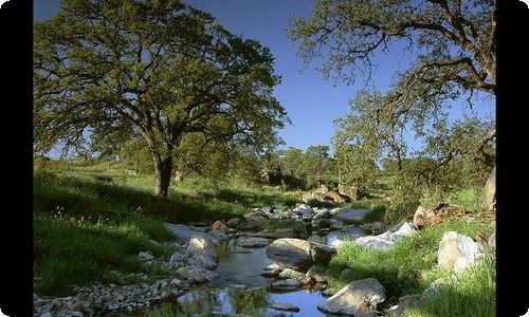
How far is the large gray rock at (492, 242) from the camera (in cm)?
874.2
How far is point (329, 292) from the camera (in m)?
11.605
